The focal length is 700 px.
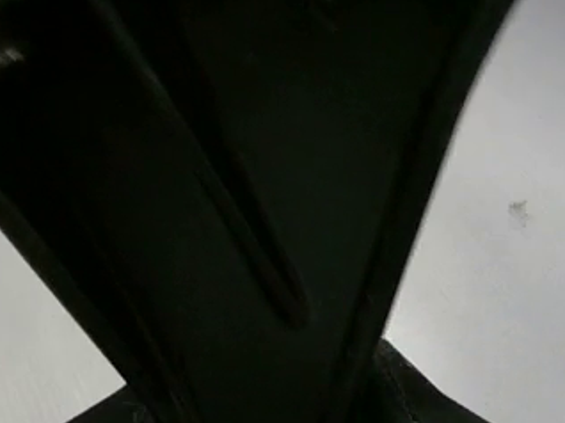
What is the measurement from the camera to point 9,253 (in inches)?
15.34

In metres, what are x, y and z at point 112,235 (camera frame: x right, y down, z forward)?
(-0.020, 0.003, 0.084)

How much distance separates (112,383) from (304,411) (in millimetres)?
276

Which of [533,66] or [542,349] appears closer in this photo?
[542,349]

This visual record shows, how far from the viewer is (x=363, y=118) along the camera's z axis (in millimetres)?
81

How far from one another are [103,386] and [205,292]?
0.919ft

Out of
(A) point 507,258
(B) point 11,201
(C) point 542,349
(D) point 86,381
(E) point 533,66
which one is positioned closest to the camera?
(B) point 11,201

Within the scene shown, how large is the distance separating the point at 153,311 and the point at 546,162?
0.416 m

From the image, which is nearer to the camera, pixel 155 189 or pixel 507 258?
pixel 155 189

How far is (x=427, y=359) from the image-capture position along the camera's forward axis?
363 millimetres

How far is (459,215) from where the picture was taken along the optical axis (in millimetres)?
424

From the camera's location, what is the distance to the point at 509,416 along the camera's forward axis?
34.6 centimetres

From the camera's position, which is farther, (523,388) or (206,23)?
(523,388)

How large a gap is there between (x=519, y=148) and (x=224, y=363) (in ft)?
1.352

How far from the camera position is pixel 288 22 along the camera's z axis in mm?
78

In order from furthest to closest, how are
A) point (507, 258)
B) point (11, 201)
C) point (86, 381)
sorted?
1. point (507, 258)
2. point (86, 381)
3. point (11, 201)

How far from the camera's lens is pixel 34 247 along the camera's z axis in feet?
0.261

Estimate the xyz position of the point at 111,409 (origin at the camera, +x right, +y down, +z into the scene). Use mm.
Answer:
(-25, 29, 100)

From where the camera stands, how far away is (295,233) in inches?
3.32

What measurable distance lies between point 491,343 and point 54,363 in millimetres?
229

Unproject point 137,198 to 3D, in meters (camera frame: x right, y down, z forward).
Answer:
(-0.017, -0.002, 0.083)

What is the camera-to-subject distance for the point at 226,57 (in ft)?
0.260
